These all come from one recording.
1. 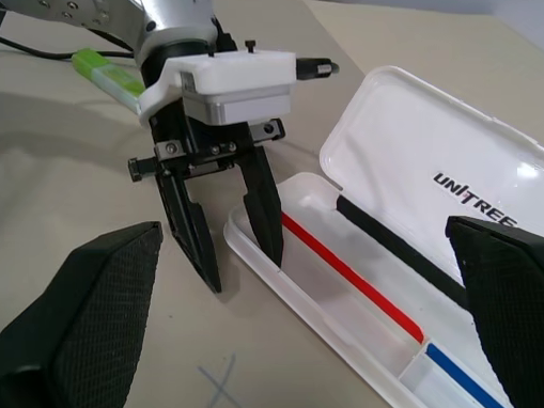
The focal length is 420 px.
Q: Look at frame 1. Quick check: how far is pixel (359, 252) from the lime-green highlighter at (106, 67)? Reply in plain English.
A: Measured in 3D, the distance from pixel (359, 252) to the lime-green highlighter at (106, 67) is 0.280 m.
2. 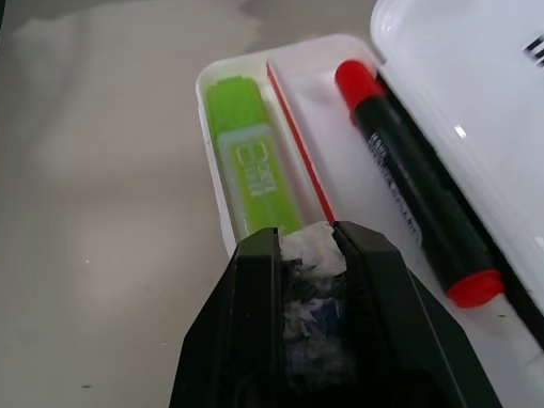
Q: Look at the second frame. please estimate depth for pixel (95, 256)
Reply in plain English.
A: Relative to the camera, pixel (95, 256) sits at a depth of 0.174 m.
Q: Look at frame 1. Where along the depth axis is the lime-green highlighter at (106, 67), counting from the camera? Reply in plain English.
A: The lime-green highlighter at (106, 67) appears at a camera distance of 0.381 m.
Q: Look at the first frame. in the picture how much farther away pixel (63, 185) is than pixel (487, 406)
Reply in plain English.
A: Taking pixel (487, 406) as the reference, pixel (63, 185) is farther away by 0.063 m.
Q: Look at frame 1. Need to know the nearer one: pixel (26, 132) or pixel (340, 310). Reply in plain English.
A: Measured from the camera, the closer of pixel (26, 132) and pixel (340, 310) is pixel (340, 310).
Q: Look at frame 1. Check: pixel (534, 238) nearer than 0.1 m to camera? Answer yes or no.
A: yes
